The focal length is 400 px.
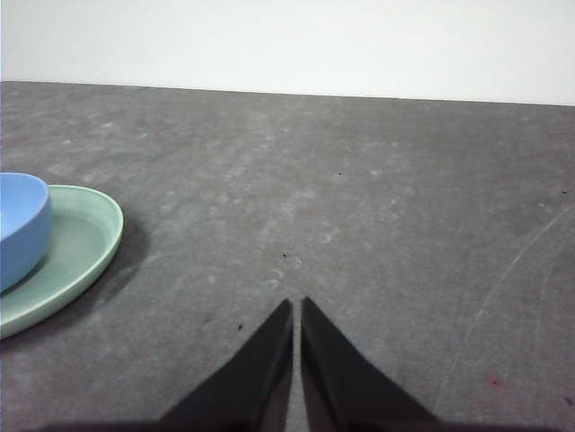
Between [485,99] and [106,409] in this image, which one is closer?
[106,409]

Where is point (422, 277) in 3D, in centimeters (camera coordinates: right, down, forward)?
(9.8, 4.8, 31.2)

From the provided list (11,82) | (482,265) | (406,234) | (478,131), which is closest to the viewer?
(482,265)

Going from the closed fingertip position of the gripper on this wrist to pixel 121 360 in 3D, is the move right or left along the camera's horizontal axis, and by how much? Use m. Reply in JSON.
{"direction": "left", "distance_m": 0.109}

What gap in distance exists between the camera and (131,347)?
0.263 meters

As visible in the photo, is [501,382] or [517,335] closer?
[501,382]

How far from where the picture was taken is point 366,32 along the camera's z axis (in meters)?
0.651

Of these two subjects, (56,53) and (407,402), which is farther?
(56,53)

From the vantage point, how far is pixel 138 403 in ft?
0.753

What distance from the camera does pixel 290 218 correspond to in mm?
388

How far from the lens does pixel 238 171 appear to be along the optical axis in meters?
0.477

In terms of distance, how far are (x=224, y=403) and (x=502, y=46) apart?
697mm

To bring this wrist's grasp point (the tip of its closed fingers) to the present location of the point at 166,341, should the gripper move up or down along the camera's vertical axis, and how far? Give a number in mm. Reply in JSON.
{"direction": "down", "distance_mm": 53}

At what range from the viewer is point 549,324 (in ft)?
0.884

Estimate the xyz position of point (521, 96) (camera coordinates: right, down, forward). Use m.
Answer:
(0.360, -0.187, 0.646)

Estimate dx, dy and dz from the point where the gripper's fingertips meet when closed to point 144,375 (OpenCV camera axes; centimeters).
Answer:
(-9.2, 6.7, 12.2)

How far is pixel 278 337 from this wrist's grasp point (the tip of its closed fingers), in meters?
0.028

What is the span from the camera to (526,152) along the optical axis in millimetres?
497

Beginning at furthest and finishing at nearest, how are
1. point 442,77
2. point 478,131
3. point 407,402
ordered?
point 442,77, point 478,131, point 407,402

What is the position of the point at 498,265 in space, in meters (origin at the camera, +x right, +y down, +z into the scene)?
(0.161, 0.040, 0.322)

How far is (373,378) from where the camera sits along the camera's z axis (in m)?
0.078

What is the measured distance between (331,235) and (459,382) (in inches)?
6.38

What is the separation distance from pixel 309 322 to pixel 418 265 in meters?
0.240

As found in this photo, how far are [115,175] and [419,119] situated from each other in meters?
0.425

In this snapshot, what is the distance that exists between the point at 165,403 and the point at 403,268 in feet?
0.638

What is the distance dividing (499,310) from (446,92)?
0.484m

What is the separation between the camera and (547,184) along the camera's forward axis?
16.90 inches
